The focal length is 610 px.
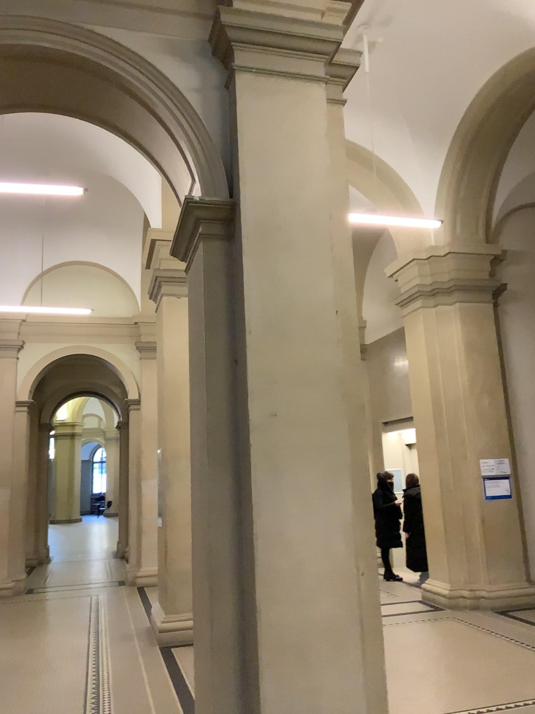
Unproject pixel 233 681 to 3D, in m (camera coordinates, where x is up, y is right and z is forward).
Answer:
(-1.57, -0.16, 2.97)

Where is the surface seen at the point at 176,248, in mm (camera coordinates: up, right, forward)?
(619, -519, 3472)

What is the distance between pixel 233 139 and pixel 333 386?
4.81ft

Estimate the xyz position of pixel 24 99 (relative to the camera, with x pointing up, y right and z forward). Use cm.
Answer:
(157, -148, 370)

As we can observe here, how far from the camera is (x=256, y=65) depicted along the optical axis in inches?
134

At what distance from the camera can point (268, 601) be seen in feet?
9.47

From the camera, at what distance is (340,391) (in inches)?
125

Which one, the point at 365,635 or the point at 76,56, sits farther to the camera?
the point at 76,56

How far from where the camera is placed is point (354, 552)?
3.08m

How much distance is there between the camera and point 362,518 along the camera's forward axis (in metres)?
3.21

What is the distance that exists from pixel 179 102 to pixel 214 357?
1.49 meters

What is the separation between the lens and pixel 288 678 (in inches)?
111

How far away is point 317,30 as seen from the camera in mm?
3478

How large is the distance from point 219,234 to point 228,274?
24cm

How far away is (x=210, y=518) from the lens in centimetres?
316

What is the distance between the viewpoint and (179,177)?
4.03 metres

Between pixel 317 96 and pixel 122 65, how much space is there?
1.12 meters

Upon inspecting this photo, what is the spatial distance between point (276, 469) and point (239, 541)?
42 centimetres

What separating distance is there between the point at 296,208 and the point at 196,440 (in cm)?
137
